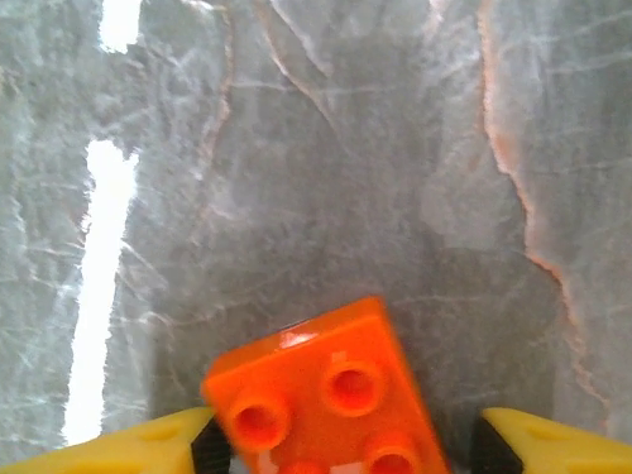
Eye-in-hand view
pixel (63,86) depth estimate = 3.2 in
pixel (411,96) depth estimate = 3.1 in
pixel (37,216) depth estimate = 3.4 in
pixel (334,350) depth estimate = 3.1 in
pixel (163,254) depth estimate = 3.4 in
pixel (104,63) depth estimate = 3.1 in
